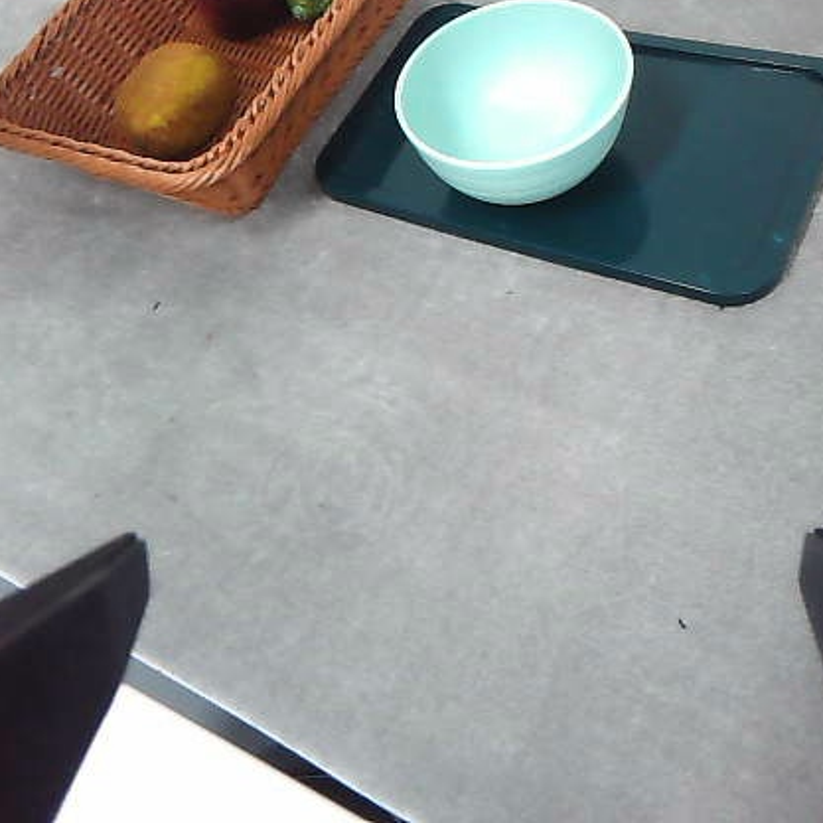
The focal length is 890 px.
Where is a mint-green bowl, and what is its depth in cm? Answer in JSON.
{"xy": [514, 95], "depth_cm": 49.5}
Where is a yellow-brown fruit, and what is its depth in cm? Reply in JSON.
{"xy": [174, 99], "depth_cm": 49.4}
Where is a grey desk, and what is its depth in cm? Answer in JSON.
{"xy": [478, 490], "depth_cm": 39.2}
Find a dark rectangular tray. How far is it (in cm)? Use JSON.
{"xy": [723, 172], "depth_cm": 45.6}
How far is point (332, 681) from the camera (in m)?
0.361
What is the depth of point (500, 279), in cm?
45.4
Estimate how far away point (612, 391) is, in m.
0.405
